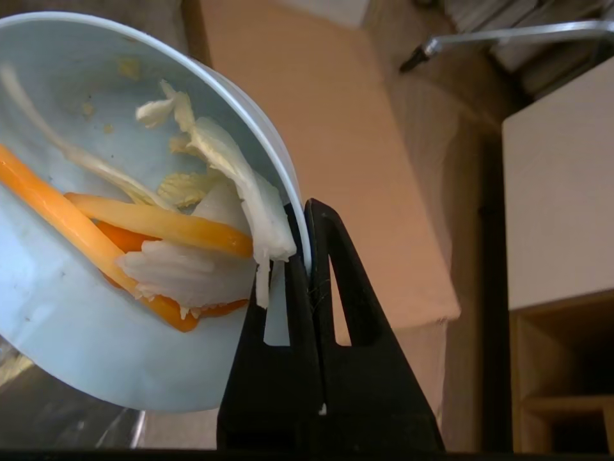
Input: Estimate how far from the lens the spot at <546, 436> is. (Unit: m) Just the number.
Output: 0.754
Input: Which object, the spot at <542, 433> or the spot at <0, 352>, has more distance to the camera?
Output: spot at <542, 433>
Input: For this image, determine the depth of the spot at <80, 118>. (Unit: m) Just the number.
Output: 0.155
